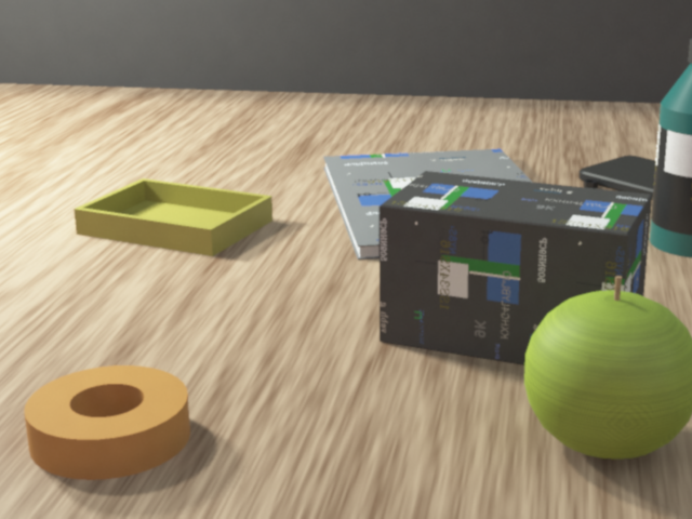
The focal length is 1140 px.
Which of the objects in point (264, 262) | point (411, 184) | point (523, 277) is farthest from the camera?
point (264, 262)

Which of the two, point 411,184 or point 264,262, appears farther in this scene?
point 264,262

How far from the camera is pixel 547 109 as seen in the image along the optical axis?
1.10 m

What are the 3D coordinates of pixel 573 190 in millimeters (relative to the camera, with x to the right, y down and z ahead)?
(119, -36, 593)

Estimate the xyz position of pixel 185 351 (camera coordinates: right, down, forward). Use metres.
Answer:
(-0.083, 0.048, 0.595)

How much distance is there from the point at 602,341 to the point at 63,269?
14.91 inches

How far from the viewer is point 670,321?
0.47 meters

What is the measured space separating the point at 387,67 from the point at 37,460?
749mm

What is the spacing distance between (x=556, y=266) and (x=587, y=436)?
110mm

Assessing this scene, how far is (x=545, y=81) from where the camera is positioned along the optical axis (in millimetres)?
1136

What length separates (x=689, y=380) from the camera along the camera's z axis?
45.9 centimetres

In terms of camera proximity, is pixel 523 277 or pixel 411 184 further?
pixel 411 184

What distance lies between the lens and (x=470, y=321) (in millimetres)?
576

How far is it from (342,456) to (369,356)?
0.10 meters

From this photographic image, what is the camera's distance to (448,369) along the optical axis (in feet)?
1.87

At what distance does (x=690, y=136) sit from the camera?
0.69 metres

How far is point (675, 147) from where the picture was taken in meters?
0.70

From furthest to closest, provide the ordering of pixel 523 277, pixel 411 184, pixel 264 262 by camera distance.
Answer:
pixel 264 262 > pixel 411 184 > pixel 523 277

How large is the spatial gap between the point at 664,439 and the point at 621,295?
6.2 cm

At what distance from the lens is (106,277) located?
0.70m

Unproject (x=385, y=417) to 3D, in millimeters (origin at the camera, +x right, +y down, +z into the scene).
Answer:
(18, 73, 524)

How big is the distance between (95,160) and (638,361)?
0.61 m
